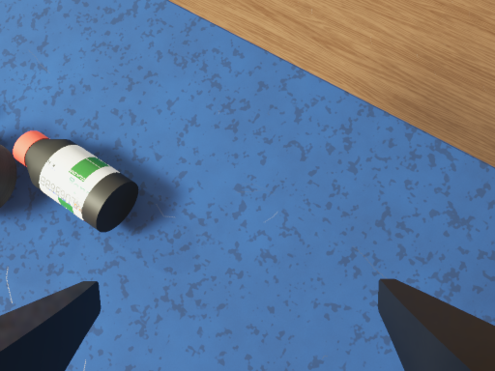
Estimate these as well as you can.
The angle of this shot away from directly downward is 15°.
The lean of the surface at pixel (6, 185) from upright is 6°.
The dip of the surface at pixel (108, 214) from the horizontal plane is 90°.
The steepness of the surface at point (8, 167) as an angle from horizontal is 84°.
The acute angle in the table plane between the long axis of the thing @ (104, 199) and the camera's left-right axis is 33°.
